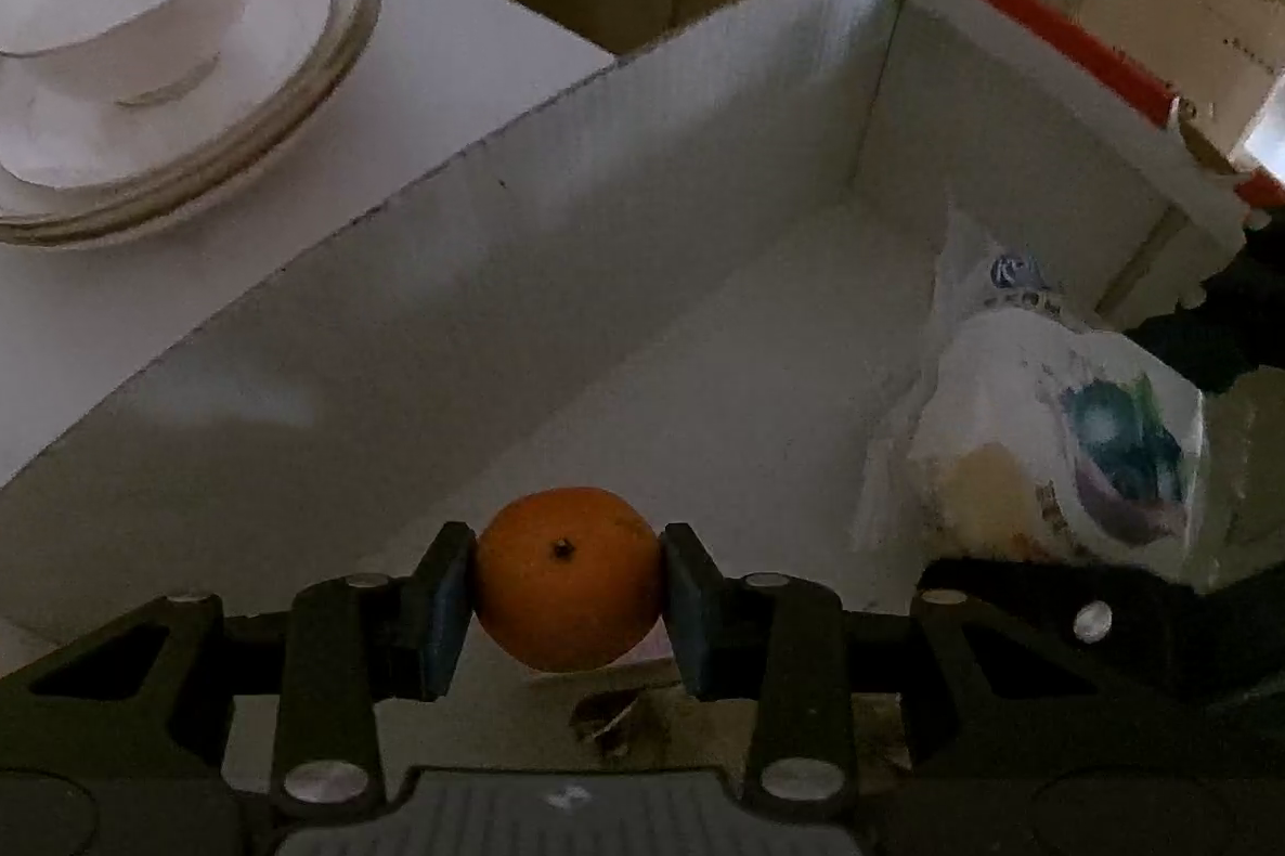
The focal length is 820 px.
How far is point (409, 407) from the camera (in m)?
0.18
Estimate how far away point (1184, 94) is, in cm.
113.8
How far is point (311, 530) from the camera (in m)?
0.19
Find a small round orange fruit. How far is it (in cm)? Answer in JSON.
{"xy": [565, 582], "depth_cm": 13.7}
